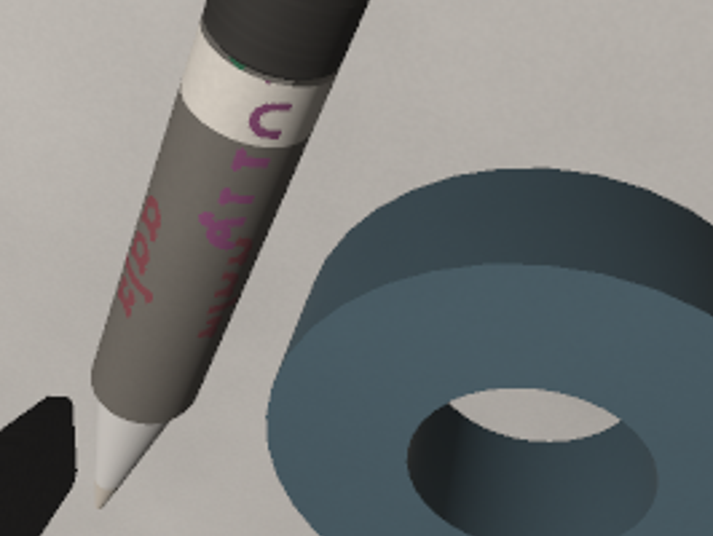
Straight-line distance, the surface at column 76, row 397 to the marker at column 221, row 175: 73 mm.
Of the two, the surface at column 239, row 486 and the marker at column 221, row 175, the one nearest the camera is the marker at column 221, row 175.
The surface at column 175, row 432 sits 156 mm from the camera.
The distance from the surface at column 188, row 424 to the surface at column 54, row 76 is 66 mm.
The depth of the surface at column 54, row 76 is 114 mm.
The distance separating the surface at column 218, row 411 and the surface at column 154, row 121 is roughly 55 mm.
